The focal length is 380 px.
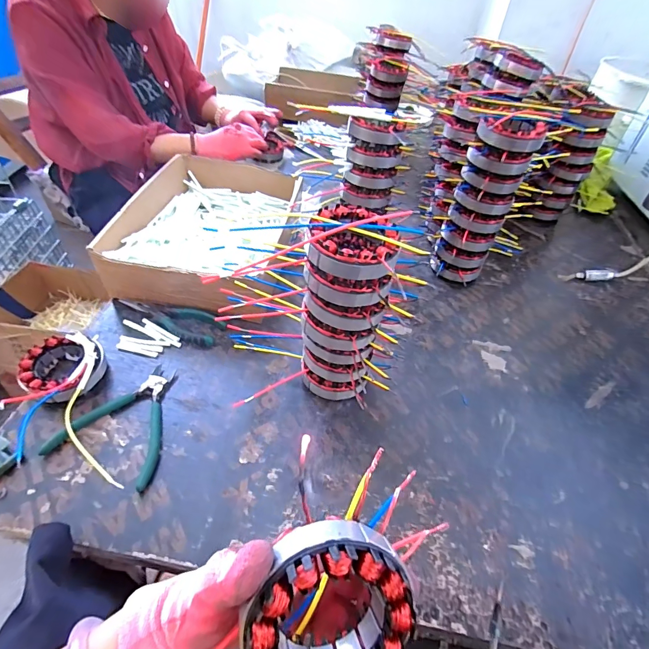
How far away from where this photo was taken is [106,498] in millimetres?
378

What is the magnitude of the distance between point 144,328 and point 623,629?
2.004 ft

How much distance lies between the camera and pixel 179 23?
1701 mm

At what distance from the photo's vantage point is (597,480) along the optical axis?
17.10 inches

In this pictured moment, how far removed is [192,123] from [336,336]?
36.31 inches

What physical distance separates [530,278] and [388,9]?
148.7 centimetres

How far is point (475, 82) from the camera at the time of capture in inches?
30.02

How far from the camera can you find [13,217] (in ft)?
3.402

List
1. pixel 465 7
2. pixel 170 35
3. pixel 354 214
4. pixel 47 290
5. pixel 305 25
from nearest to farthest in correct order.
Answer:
pixel 354 214
pixel 170 35
pixel 47 290
pixel 305 25
pixel 465 7

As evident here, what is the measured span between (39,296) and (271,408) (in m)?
0.920

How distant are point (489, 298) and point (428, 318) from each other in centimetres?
13.3

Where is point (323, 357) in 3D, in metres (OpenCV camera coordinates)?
(-0.001, 0.038, 0.441)

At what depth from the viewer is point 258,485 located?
40.4cm

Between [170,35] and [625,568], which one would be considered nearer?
[625,568]

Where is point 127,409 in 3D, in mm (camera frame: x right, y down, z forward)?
(-232, 100, 450)

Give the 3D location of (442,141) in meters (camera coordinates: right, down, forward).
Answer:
(0.201, -0.310, 0.646)

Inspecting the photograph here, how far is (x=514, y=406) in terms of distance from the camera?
0.500 m

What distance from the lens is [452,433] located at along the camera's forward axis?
465 millimetres

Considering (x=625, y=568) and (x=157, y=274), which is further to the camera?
(x=157, y=274)

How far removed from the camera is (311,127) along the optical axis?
3.540 feet

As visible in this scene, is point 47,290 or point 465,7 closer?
point 47,290

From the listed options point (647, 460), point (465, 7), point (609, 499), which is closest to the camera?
point (609, 499)

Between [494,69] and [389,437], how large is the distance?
2.263ft
